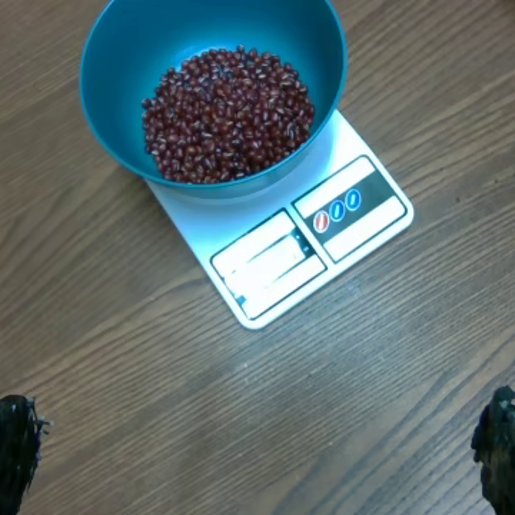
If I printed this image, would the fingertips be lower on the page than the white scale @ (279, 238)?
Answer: Yes.
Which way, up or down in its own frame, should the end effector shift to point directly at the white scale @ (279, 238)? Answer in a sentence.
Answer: Move the gripper down.
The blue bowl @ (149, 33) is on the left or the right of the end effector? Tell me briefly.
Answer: Left, no doubt.
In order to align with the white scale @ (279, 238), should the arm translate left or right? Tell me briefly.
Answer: Right, I think.
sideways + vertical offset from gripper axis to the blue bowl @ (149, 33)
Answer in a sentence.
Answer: You'd move 8.3 centimeters to the left and 7.1 centimeters up.
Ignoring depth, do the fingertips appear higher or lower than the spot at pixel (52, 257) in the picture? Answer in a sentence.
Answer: In the picture, the fingertips appear lower than the spot at pixel (52, 257).
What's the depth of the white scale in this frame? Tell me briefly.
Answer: Around 34.3 centimeters.
